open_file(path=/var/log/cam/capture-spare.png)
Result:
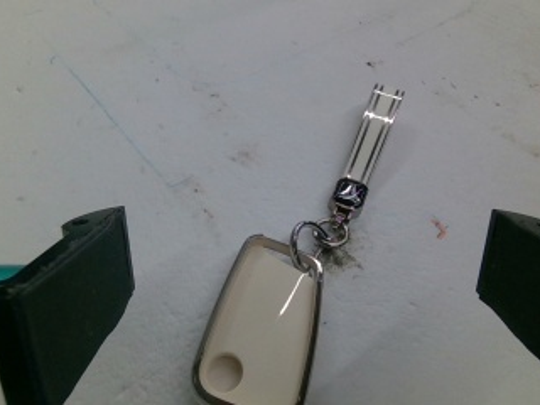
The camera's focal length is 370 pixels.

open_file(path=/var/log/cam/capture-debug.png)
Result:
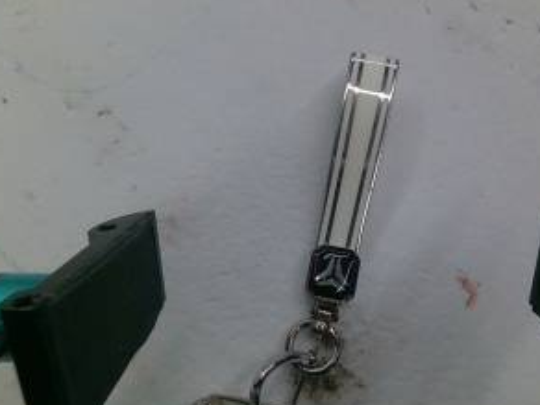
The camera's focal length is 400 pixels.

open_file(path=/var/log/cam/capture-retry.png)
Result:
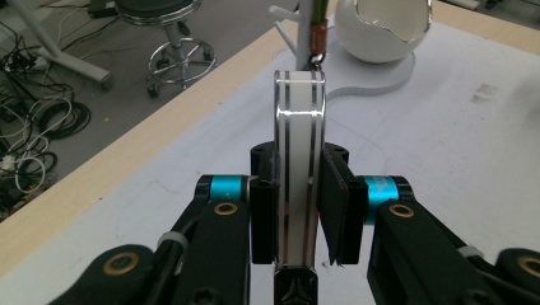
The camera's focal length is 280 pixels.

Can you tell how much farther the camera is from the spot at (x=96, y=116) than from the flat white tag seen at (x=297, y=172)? About 1164 mm.
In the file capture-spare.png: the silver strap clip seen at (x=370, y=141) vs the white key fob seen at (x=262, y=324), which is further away It's the silver strap clip.
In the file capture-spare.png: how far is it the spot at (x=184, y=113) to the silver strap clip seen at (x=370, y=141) It's about 109 mm.
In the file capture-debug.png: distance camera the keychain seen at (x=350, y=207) The camera is 133 mm from the keychain seen at (x=350, y=207).
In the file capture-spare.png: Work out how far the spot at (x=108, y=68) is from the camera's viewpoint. That's 241 mm.
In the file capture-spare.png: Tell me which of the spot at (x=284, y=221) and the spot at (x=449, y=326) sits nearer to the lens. Closer: the spot at (x=449, y=326)
